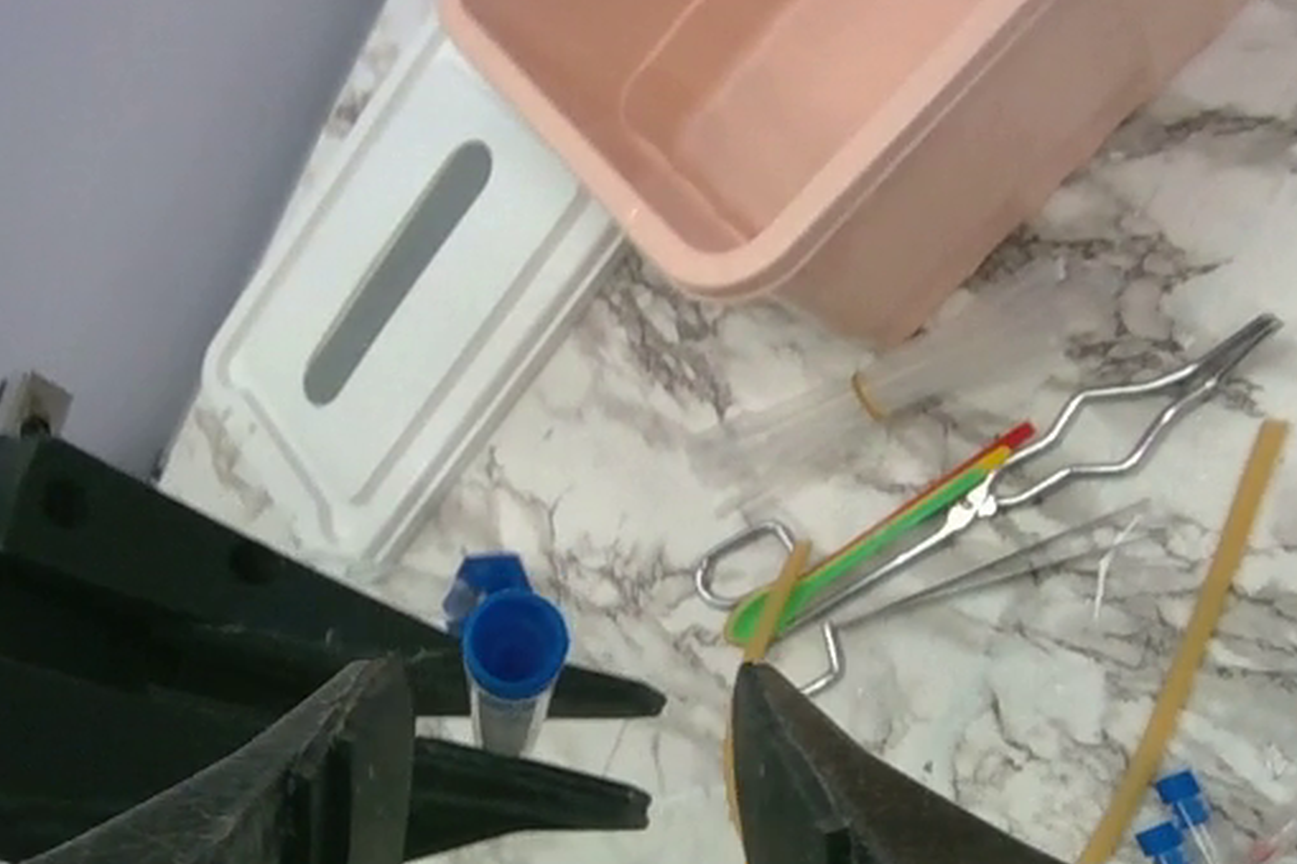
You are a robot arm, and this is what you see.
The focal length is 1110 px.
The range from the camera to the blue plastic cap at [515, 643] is 0.14 m.
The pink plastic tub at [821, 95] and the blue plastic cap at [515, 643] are 0.42 m apart.
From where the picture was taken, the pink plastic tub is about 0.49 m away.
